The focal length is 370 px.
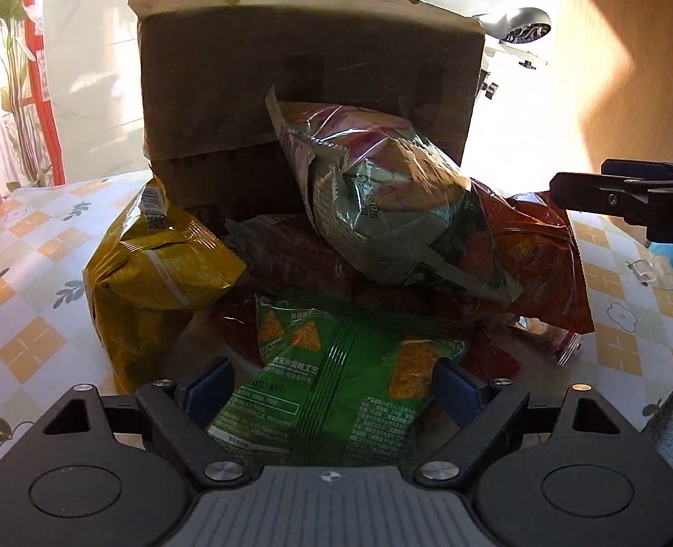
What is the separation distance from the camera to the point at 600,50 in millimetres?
428

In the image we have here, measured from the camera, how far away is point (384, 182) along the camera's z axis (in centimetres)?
14.6

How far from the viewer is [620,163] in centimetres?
19.8

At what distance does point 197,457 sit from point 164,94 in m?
0.249

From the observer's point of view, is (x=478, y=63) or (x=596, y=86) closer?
(x=478, y=63)

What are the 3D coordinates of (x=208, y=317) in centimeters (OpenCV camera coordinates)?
(-9.5, 3.2, 25.9)

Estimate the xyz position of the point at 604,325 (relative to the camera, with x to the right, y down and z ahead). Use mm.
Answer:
(254, 48, 277)

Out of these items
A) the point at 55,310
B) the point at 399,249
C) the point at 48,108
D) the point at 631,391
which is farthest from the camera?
the point at 48,108

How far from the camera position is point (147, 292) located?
0.178 metres

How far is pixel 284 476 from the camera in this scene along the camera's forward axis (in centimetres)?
5.8

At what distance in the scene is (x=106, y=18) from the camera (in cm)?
78.7

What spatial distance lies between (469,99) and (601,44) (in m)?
0.433

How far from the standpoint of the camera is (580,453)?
0.056 m

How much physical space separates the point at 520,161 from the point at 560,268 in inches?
20.03

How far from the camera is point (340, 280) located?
226 millimetres

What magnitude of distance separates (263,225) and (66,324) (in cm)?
18.5

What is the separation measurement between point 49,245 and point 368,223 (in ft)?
1.238

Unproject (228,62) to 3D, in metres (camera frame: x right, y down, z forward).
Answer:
(-0.076, -0.150, 0.222)

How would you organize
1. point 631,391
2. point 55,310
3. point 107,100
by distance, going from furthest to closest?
point 107,100
point 55,310
point 631,391

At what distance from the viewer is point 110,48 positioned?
0.862 meters

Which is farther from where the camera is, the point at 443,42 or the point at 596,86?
the point at 596,86

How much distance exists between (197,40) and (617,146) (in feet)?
2.222

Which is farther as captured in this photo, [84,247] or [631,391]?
[84,247]
